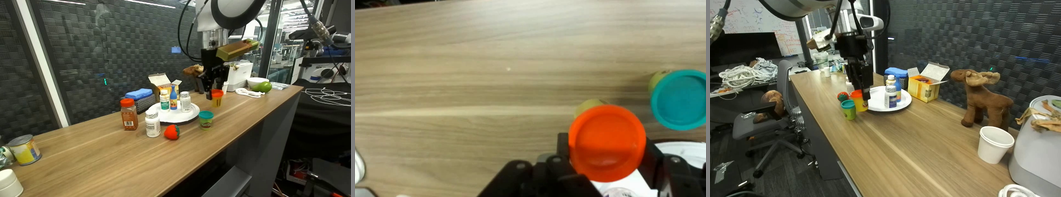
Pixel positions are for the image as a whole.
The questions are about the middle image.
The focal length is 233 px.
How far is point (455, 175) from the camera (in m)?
0.326
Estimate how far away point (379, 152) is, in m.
0.334
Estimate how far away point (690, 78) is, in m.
0.184
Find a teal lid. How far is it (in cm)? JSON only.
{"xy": [685, 99], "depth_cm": 19.1}
